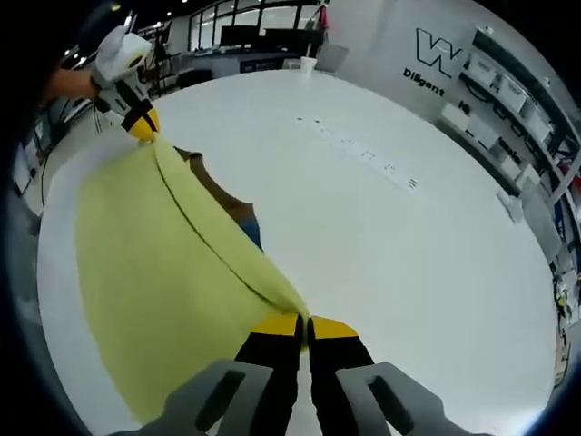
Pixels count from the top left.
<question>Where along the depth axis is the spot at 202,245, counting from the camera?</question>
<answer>146 millimetres or so.</answer>
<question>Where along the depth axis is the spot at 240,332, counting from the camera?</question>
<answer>113 millimetres or so.</answer>
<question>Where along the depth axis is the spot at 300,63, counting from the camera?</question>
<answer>1566 millimetres or so.</answer>
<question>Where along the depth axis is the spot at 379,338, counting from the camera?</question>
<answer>129 millimetres or so.</answer>
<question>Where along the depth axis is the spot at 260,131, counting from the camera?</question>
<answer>270 millimetres or so.</answer>
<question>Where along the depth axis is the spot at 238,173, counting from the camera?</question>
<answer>206 millimetres or so.</answer>
